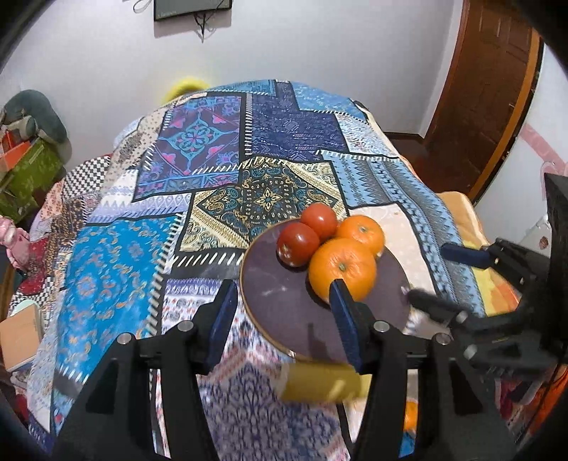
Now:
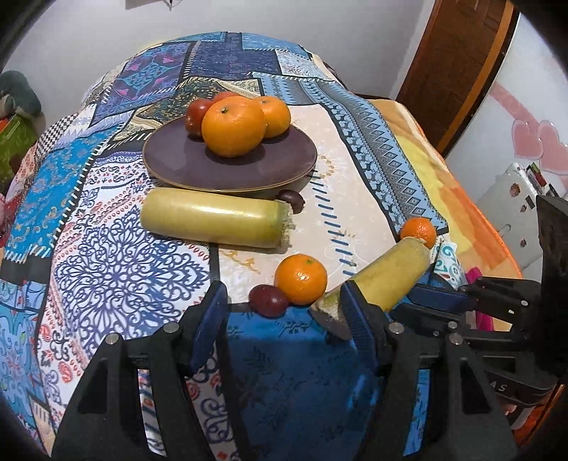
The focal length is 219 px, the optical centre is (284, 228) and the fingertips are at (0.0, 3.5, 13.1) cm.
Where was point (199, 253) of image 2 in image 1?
[329, 409]
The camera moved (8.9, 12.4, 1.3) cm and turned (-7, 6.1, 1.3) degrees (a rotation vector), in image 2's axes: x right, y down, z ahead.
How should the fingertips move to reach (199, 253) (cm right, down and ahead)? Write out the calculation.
Match in image 1: (329, 409)
Lens distortion: too large to triangulate
Depth ≈ 14.9 cm
Right of the camera ≈ -6.2 cm
Down from the camera ≈ 1.7 cm
Offset = (right, down, depth) - fingertips = (-6.2, 1.7, 14.9) - (0.0, 3.5, 13.1) = (-6.2, -1.8, 1.8) cm
Between the fingers? no
